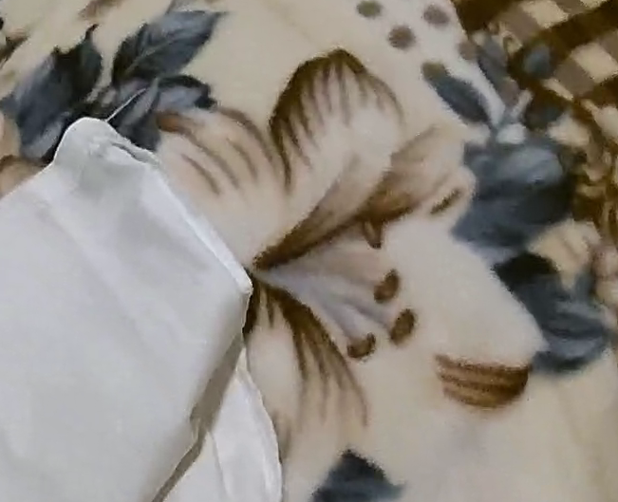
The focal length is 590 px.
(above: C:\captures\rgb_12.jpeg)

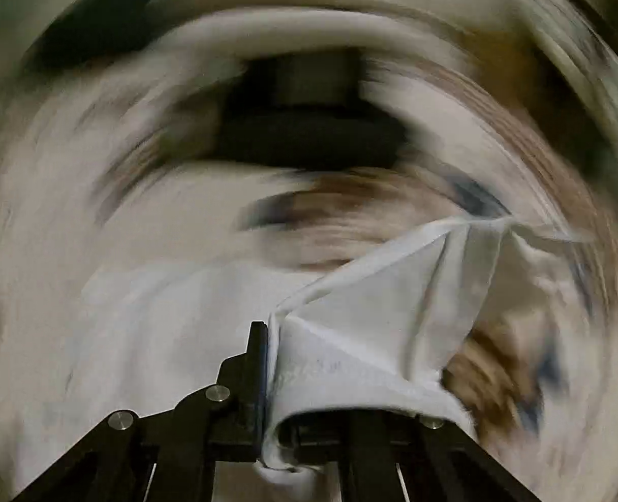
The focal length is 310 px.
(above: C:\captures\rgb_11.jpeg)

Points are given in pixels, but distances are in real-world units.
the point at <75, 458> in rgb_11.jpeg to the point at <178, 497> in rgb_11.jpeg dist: 3 cm
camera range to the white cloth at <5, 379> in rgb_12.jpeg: 17 cm
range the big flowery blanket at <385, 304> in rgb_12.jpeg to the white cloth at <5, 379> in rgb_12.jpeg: 13 cm
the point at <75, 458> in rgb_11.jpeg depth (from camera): 5 cm
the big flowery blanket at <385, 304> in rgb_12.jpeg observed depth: 19 cm
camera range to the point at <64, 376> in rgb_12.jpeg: 17 cm
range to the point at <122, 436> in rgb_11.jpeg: 6 cm
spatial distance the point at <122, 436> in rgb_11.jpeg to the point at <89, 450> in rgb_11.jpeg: 1 cm
